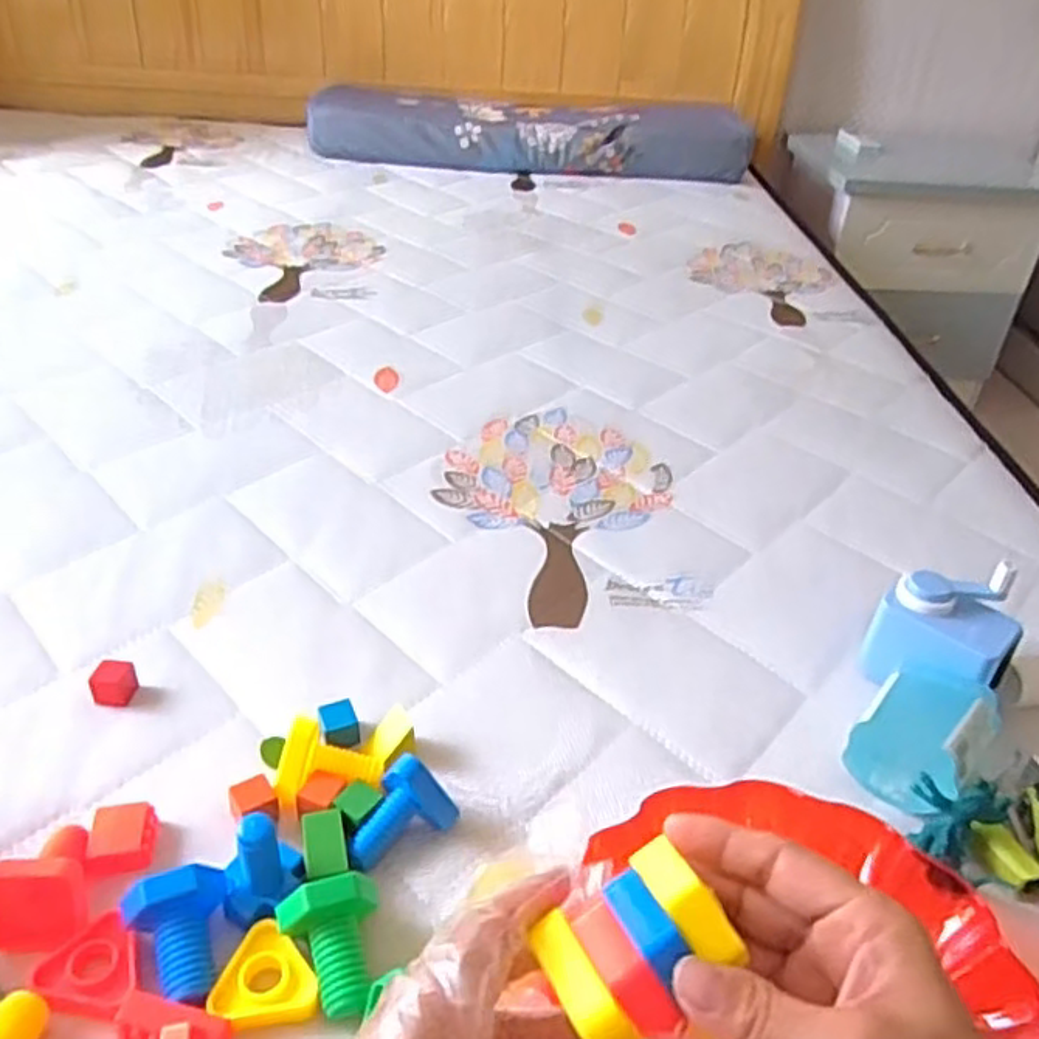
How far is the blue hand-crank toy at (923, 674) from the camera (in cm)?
55.7
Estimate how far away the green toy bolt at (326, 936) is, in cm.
41.0
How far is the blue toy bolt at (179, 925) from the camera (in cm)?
41.2
